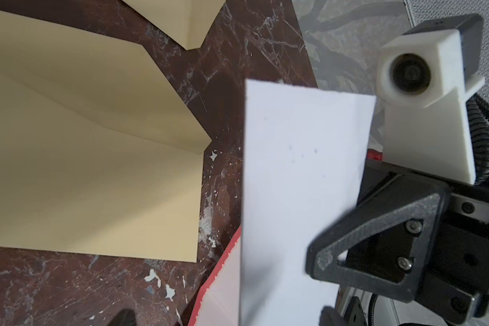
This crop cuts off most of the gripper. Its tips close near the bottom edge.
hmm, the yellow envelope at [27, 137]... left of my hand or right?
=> left
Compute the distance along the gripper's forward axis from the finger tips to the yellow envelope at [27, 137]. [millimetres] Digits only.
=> 109
